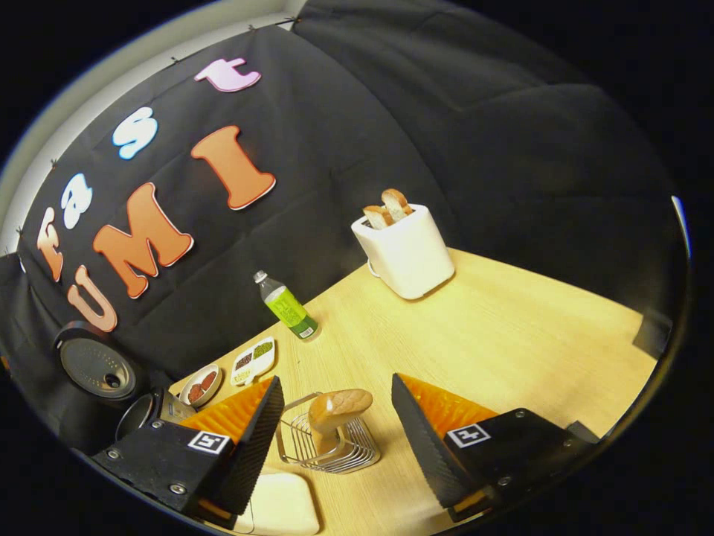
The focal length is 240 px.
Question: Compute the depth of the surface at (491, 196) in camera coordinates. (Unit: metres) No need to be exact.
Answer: 0.63

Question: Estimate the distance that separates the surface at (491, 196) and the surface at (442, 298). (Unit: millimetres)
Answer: 466

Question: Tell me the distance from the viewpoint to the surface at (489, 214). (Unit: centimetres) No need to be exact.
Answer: 68

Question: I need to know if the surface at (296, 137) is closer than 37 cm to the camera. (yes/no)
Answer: No.

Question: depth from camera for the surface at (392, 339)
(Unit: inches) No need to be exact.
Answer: 16

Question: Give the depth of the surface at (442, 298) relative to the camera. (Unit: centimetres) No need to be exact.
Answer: 41

